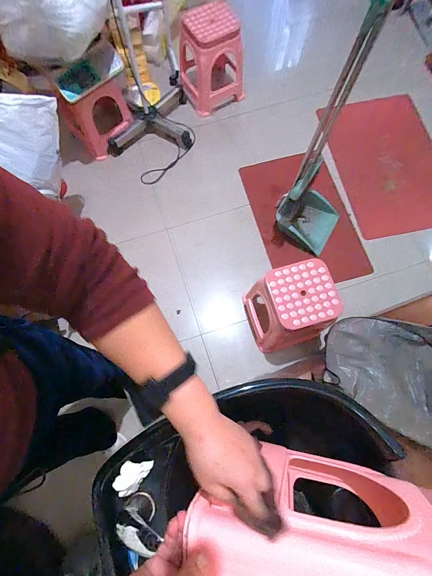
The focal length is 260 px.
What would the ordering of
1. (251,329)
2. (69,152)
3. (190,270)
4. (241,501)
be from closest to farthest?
(241,501) < (251,329) < (190,270) < (69,152)

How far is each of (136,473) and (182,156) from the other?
178.1cm

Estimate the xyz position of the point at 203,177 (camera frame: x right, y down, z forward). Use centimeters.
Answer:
(-8.5, -69.9, 178.3)

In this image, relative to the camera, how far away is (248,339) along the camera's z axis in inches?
49.28

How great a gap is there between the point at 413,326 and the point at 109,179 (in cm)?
171.2

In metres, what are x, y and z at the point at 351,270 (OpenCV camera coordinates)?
(0.733, -0.082, 1.444)

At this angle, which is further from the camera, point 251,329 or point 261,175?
point 261,175

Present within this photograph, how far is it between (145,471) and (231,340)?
887 mm

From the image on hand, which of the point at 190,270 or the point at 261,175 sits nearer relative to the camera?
the point at 190,270

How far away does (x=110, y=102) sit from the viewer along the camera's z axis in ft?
4.842

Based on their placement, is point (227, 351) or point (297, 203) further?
point (297, 203)

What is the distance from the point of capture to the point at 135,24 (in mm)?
1658

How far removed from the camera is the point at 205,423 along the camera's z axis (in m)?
0.269

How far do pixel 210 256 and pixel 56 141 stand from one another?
81.6 centimetres

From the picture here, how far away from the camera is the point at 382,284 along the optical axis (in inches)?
54.08

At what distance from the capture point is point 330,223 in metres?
1.503

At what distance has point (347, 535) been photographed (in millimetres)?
261

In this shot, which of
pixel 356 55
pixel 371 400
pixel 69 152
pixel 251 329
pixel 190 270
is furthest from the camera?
pixel 69 152

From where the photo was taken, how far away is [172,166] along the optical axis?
5.647 feet

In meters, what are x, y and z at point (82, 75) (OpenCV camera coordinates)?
(-0.590, -0.917, 1.249)

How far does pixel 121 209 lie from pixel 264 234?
3.048 ft

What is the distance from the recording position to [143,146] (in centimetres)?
162.4

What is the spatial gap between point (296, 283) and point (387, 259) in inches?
29.50
